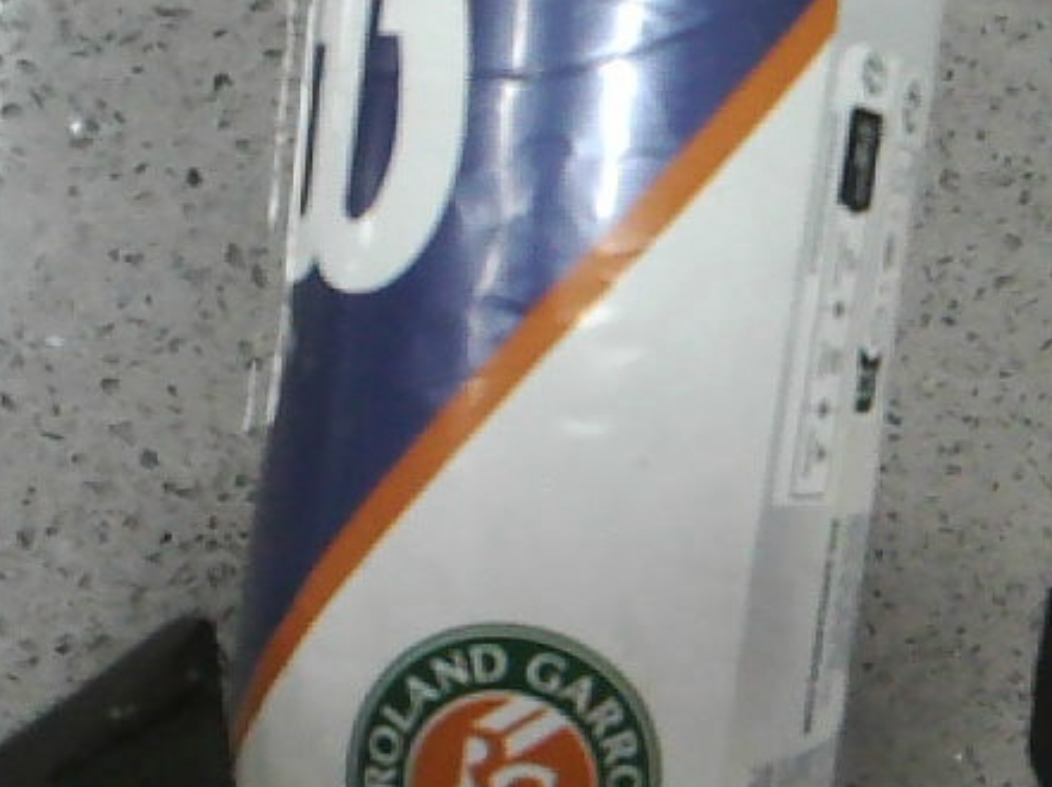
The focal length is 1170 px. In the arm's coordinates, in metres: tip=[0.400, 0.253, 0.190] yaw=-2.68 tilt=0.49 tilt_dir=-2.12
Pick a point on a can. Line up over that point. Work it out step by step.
Can: pixel (614, 103)
Going straight down, the gripper lands at: (640, 690)
Gap right in the picture ≈ -0.009 m
Gap up in the picture ≈ 0.055 m
Picture right, in the arm's axes = (cos(yaw), sin(yaw)) = (cos(-2.68), sin(-2.68)) = (-0.895, -0.445)
Picture up, in the arm's axes = (-sin(yaw), cos(yaw)) = (0.445, -0.895)
Move = gap right × picture right + gap up × picture up = -0.009 × (-0.895, -0.445) + 0.055 × (0.445, -0.895) = (0.033, -0.045) m
Target = tip + move = (0.400, 0.253) + (0.033, -0.045) = (0.433, 0.208) m
Distance to move = √(0.033² + (-0.045)²) = 0.056 m
Lined up before the move (within 0.02 m)? 0.056 ≥ 0.02, so no
